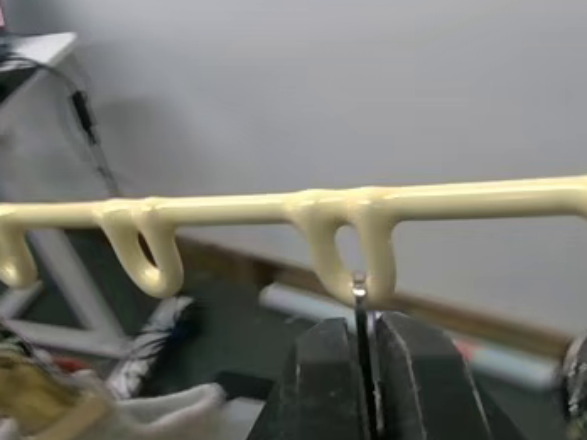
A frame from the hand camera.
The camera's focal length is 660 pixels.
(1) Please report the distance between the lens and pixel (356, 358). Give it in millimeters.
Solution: 83mm
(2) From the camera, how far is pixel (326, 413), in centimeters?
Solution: 7.1cm
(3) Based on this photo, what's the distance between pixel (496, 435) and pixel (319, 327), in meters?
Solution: 0.030m
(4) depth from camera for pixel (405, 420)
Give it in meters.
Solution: 0.073m
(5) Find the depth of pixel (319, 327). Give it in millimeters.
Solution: 91mm
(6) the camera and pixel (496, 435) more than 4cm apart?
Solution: yes
